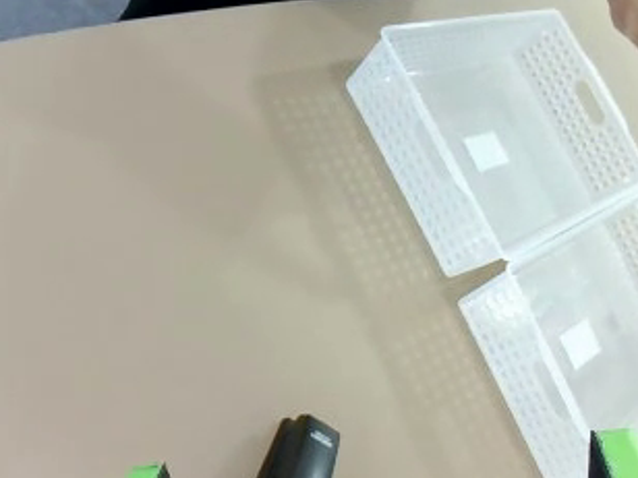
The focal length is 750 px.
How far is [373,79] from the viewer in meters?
0.614

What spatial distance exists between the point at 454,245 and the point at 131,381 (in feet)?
0.944

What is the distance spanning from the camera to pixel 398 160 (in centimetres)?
62.8

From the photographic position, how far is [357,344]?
55.4 centimetres

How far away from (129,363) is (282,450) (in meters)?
0.111

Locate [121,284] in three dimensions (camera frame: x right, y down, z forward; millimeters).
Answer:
(-128, 29, 473)

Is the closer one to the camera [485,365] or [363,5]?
[485,365]

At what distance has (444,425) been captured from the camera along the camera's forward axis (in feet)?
1.861

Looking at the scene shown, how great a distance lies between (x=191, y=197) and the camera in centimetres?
52.5

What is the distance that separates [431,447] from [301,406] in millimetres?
117

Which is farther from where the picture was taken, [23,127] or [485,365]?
[485,365]

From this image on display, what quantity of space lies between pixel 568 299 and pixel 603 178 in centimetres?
15.5

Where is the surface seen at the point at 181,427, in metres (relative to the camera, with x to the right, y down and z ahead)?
(-0.087, 0.119, 0.458)

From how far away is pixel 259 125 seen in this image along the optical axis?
58.2 centimetres

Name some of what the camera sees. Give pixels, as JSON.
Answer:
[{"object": "baskets", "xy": [545, 230]}]

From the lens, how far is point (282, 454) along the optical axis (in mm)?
456

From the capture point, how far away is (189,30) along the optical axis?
1.905ft

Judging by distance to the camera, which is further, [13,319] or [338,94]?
[338,94]
